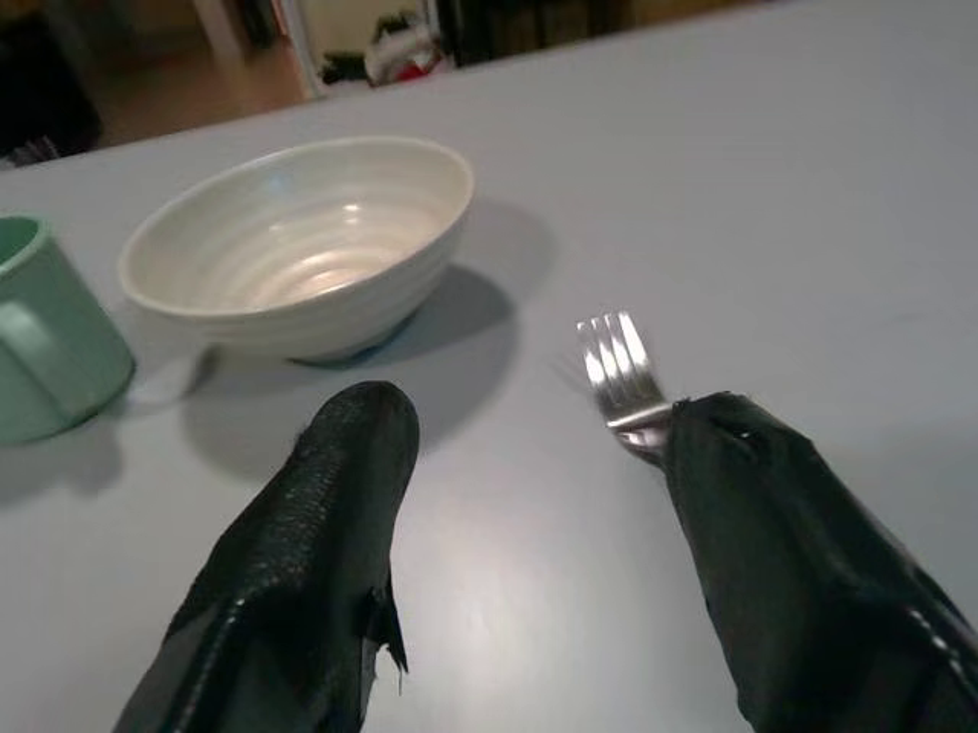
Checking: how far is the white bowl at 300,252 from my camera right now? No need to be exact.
The camera is 329 mm from the white bowl at 300,252.
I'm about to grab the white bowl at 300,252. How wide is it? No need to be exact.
Around 146 mm, I'd say.
